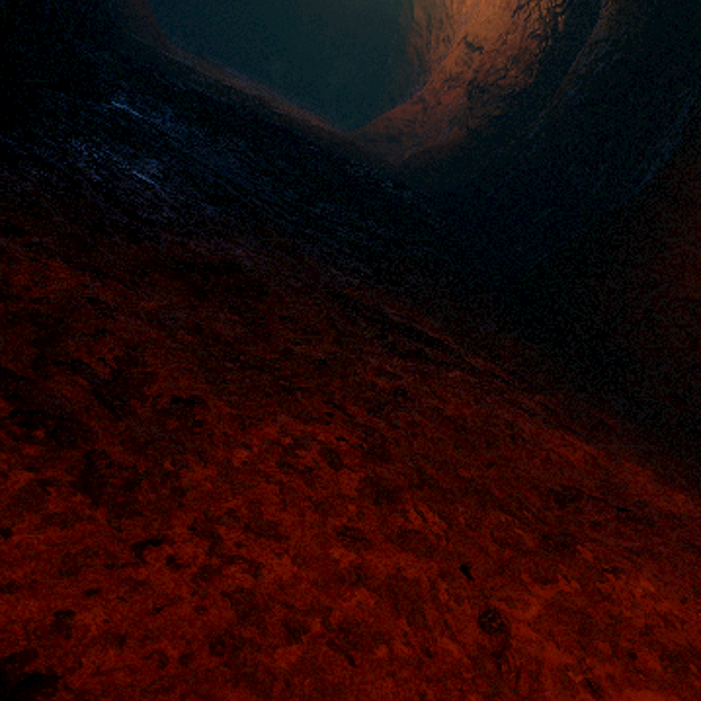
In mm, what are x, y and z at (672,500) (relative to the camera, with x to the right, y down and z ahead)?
(1360, 634, 2469)

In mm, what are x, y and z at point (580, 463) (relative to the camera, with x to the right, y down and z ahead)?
(946, 461, 2444)

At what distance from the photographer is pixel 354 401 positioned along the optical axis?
2.07 meters

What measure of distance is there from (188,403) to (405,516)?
2.06 ft

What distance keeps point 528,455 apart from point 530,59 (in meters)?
7.53

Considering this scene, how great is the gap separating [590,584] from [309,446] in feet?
2.83

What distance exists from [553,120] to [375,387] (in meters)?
5.99

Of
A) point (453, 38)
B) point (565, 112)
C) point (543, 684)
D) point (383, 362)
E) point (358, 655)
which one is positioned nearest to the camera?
point (358, 655)

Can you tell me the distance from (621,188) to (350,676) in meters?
5.61

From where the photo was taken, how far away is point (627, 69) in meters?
5.98

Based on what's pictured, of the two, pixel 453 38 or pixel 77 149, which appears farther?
pixel 453 38

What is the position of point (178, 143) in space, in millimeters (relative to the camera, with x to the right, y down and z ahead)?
(-1073, -1349, 4231)

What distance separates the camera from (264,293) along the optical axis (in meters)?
2.55

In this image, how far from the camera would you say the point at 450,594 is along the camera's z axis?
1427mm

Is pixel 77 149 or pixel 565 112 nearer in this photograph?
pixel 77 149

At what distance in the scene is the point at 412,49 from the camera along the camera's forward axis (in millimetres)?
13232

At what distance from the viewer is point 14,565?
1104 millimetres

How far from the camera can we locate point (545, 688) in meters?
1.29

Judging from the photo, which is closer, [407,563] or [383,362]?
[407,563]

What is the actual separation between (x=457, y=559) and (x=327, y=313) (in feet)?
4.36

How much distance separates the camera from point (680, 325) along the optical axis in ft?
13.0

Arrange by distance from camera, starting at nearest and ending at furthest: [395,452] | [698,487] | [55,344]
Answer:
[55,344]
[395,452]
[698,487]

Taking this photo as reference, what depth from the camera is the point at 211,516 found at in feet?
4.44
